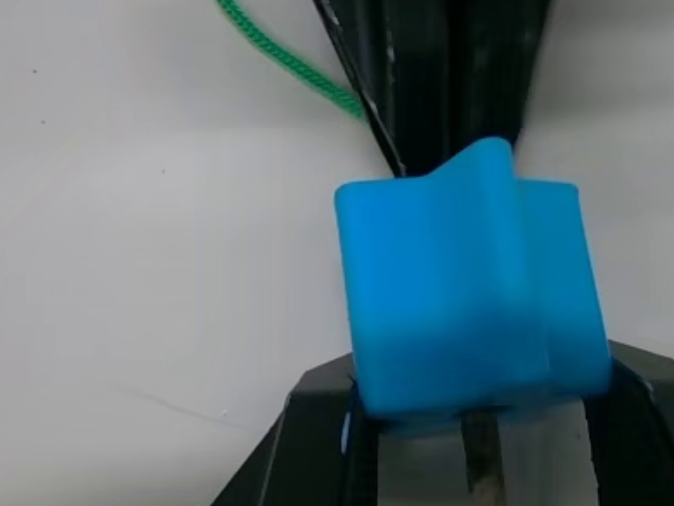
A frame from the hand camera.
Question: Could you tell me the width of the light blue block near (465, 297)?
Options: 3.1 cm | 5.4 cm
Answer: 3.1 cm

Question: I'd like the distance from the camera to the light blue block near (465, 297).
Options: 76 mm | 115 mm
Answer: 76 mm

